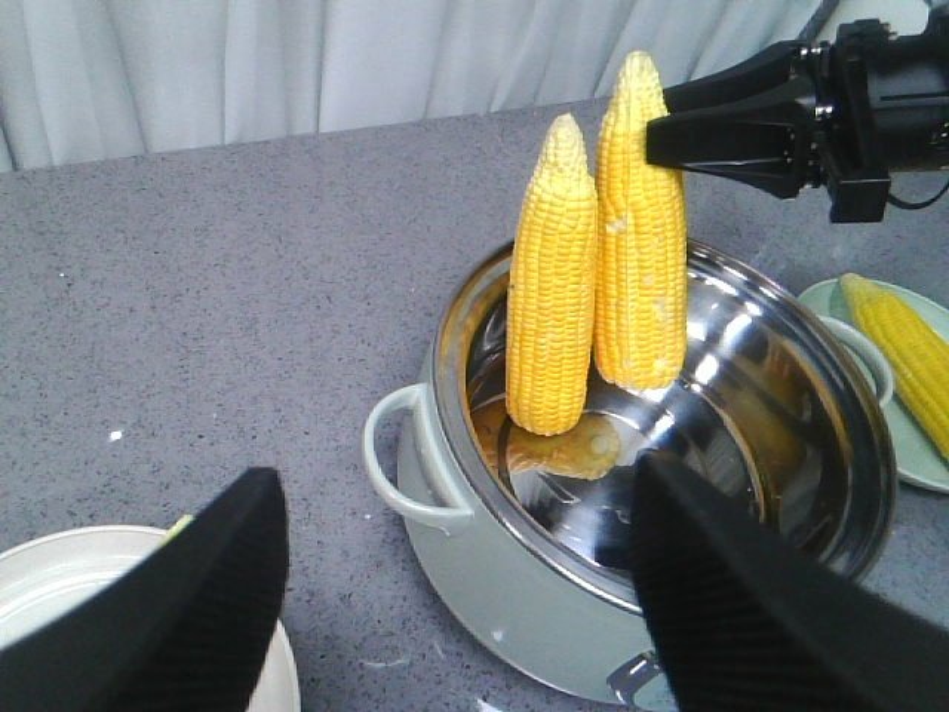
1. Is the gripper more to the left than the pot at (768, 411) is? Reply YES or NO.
YES
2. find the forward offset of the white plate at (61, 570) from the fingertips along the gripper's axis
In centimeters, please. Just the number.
20
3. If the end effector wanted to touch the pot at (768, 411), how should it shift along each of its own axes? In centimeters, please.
right 19, down 13 and forward 28
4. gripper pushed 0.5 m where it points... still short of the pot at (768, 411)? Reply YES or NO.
NO
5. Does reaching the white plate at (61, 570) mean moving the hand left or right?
left
